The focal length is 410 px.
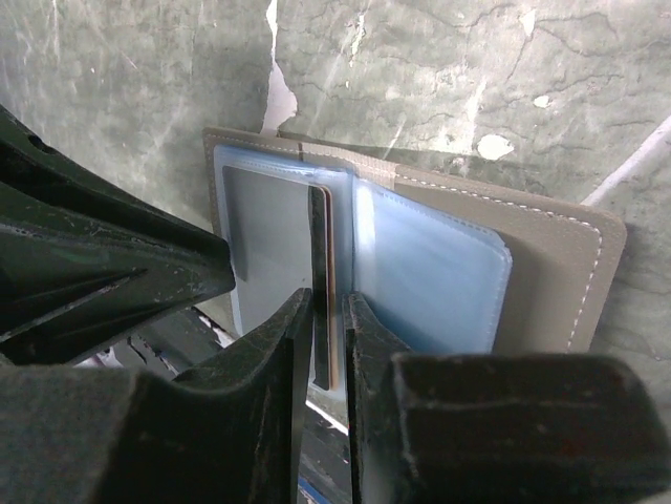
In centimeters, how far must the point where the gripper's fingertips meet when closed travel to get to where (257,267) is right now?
4.0

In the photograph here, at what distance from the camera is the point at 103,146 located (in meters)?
0.256

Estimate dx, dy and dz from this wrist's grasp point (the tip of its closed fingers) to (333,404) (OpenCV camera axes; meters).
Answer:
(-0.001, 0.054, 0.037)

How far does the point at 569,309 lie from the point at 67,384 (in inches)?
4.11

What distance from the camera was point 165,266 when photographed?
5.98 inches

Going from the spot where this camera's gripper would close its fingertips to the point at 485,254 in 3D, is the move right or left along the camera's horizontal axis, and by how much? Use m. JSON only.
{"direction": "right", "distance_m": 0.038}

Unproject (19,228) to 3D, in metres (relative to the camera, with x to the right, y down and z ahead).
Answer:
(-0.095, -0.006, 0.119)

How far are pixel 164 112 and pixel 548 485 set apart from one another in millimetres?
216

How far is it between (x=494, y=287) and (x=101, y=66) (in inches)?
9.38

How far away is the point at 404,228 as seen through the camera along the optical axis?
0.119 meters

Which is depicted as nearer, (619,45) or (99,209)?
(619,45)

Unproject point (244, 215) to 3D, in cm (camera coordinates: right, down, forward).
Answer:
(-3.9, -1.3, 16.5)

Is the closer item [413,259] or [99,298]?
[413,259]

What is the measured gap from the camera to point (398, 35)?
11.3 centimetres

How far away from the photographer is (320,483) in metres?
0.214

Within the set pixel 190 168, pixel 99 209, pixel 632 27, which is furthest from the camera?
pixel 190 168

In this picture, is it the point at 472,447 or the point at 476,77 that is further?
the point at 476,77

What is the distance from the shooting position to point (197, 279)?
163 millimetres

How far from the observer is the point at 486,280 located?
4.03 inches

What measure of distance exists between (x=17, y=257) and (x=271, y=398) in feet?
0.343

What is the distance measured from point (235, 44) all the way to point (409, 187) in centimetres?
9.1

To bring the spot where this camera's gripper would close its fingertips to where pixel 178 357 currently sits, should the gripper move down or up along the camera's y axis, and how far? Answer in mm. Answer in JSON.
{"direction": "down", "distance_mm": 56}

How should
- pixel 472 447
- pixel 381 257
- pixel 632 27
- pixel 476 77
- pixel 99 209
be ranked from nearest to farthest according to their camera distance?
pixel 472 447
pixel 632 27
pixel 476 77
pixel 381 257
pixel 99 209

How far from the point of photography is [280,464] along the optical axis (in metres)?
0.079

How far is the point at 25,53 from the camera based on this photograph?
11.33 inches

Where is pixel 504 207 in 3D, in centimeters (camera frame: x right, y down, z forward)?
(4.1, -1.1, 10.4)

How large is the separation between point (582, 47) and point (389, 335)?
0.077m
